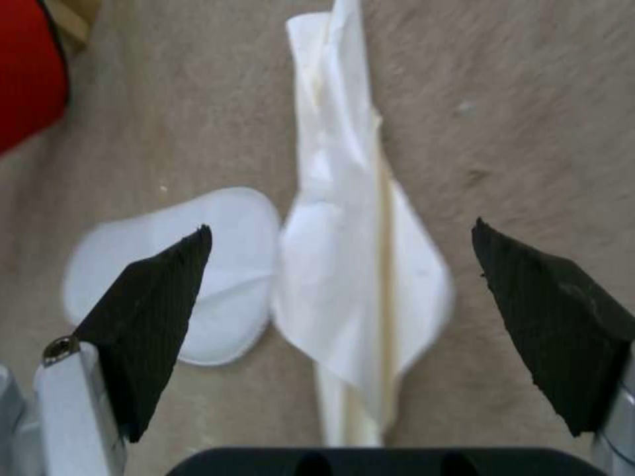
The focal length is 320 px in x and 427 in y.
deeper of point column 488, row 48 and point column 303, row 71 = point column 303, row 71
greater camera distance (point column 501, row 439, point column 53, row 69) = point column 53, row 69
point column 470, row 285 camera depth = 179 mm
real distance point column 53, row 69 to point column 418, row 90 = 438 mm
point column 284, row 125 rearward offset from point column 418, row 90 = 49 mm
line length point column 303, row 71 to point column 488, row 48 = 128 mm
